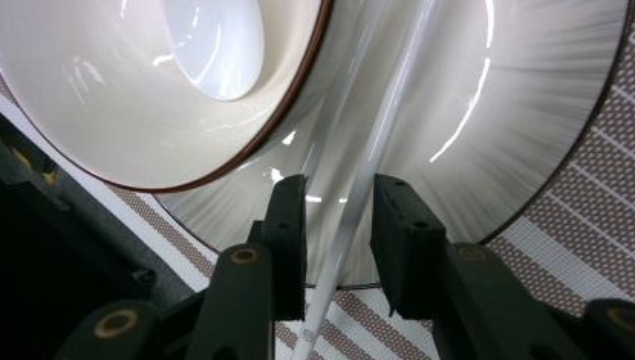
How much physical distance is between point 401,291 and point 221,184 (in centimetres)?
10.9

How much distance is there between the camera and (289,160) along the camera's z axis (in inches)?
5.84

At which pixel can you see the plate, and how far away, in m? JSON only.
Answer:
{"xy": [528, 112], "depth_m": 0.104}

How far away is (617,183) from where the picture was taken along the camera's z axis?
11.6cm

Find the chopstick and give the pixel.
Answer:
(374, 172)

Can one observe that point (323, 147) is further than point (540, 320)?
Yes

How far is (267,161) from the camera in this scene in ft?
0.500

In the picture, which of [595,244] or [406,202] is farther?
[595,244]

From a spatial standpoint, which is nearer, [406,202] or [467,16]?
[406,202]

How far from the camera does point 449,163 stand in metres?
0.123

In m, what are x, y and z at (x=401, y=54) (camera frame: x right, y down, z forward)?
(0.030, -0.045, 0.119)

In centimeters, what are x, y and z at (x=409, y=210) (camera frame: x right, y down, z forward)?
(2.2, 0.7, 7.9)

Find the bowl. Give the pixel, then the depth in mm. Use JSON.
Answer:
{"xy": [146, 89], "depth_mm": 126}

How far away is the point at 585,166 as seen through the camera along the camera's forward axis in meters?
0.118

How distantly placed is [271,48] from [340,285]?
0.091m

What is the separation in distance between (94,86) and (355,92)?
9.6cm

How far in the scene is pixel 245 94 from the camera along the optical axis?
0.128 metres

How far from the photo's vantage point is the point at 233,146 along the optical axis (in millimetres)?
110

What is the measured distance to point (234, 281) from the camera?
0.063 meters

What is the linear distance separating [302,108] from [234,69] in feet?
0.193
